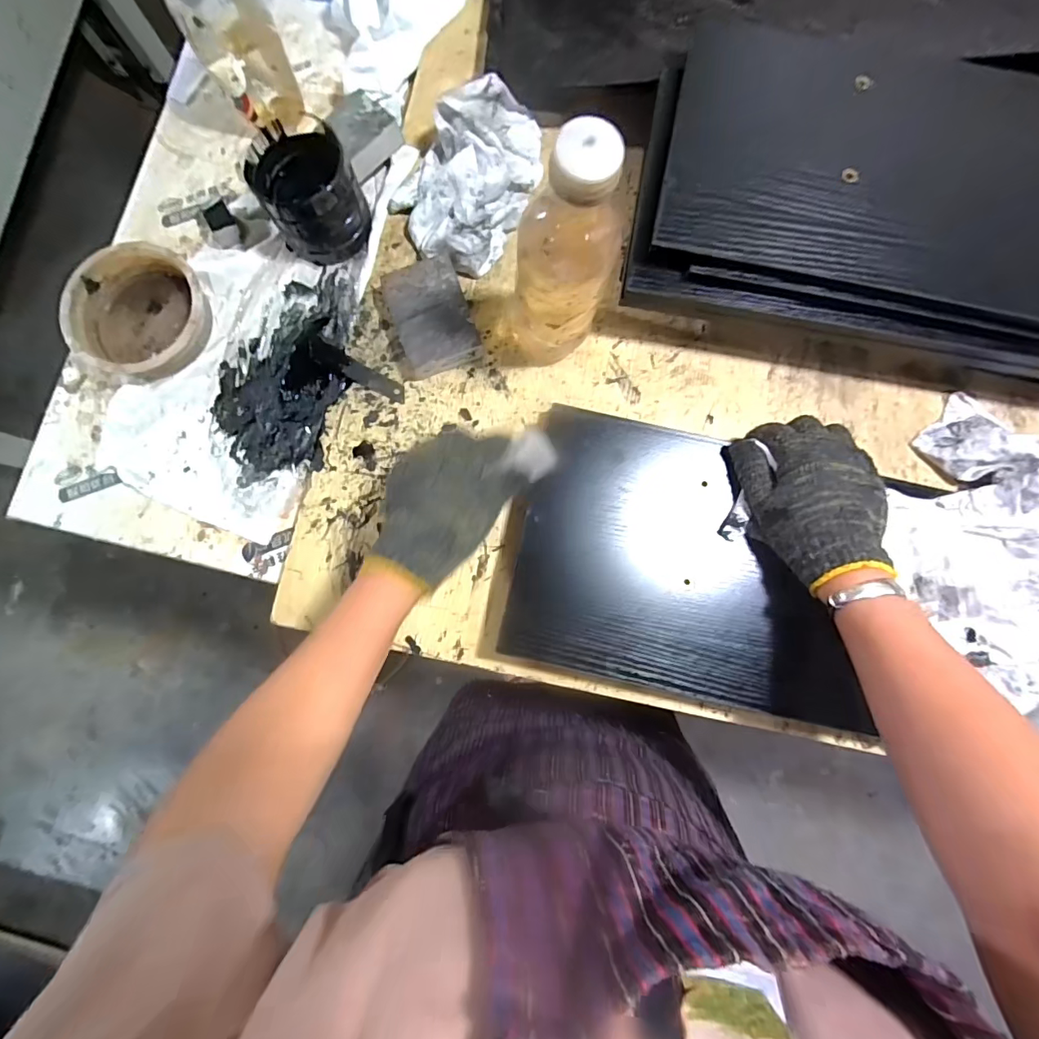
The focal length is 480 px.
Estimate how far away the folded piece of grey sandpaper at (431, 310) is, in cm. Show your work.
Endpoints: (417, 259), (454, 368)
Real size ≈ 10.8 cm
Apparent size = √((454 - 417)² + (368 - 259)²) = 115 px
Distance from the camera = focal length × real size / apparent size = 480 × 10.8 / 115 = 45.1 cm
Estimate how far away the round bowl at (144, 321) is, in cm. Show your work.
Endpoints: (58, 314), (212, 314)
Real size ≈ 14.9 cm
Apparent size = 212 - 58 = 154 px
Distance from the camera = focal length × real size / apparent size = 480 × 14.9 / 154 = 46.4 cm
